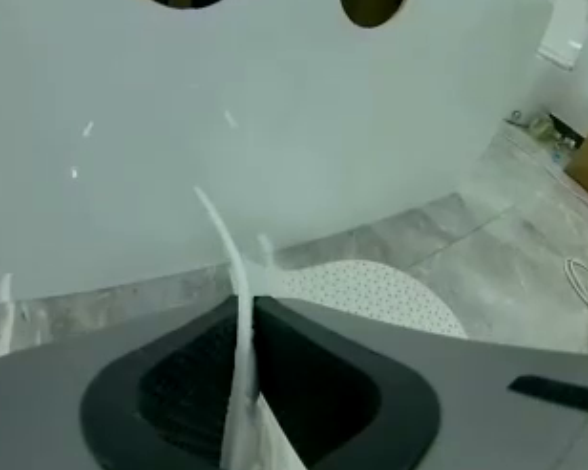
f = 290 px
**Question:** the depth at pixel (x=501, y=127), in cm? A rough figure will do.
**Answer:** 141 cm

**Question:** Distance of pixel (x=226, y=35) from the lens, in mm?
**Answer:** 200 mm

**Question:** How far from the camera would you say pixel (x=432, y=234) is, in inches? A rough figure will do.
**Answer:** 28 in

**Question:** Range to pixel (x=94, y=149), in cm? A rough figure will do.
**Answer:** 22 cm

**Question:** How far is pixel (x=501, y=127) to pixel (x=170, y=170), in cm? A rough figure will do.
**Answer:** 179 cm

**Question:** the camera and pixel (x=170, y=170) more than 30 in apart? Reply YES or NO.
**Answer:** NO

